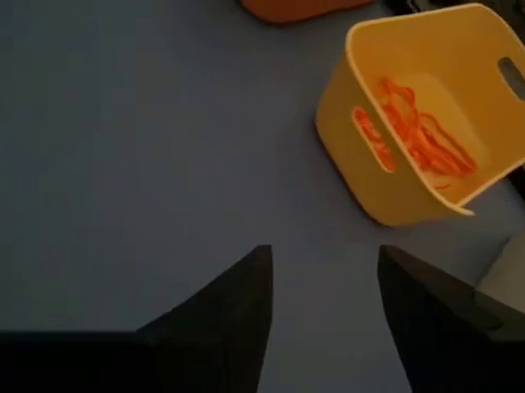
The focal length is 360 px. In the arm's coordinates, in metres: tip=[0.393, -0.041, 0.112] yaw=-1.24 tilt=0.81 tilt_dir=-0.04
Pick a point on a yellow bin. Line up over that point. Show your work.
Yellow bin: pixel (444, 50)
Spot straight below the gripper: (238, 299)
Error right in the picture ≈ 0.176 m
Error up in the picture ≈ 0.232 m
Picture right, in the arm's axes = (cos(yaw), sin(yaw)) = (cos(-1.24), sin(-1.24)) = (0.325, -0.946)
Picture up, in the arm's axes = (-sin(yaw), cos(yaw)) = (0.946, 0.325)
Move = error right × picture right + error up × picture up = 0.176 × (0.325, -0.946) + 0.232 × (0.946, 0.325) = (0.277, -0.091) m
Goal = tip + move = (0.393, -0.041) + (0.277, -0.091) = (0.670, -0.132) m
Length of the move = √(0.277² + (-0.091)²) = 0.292 m
Lined up to begin with (within 0.02 m)? 0.292 ≥ 0.02, so no
